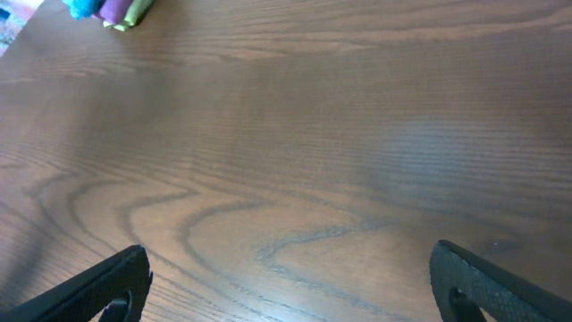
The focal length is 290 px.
Query: Is the surface at (140, 273) at a shallower depth than the surface at (424, 178)?
Result: Yes.
Query: Range to the surface at (381, 67) in cm?
Result: Approx. 28.5 cm.
Query: From the camera's point of view, which is nearer: the surface at (484, 299) or the surface at (530, 49)?
Result: The surface at (484, 299).
Query: Which is closest to the camera between the surface at (443, 64) and the surface at (543, 261)?
Result: The surface at (543, 261).
